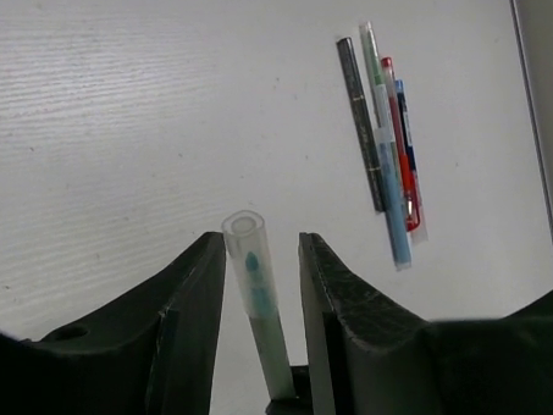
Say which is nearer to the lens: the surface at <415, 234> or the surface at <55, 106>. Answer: surface at <55, 106>
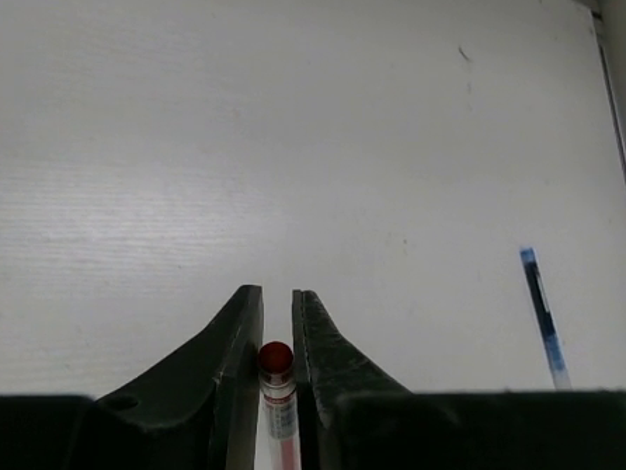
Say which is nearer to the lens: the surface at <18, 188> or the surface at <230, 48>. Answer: surface at <18, 188>
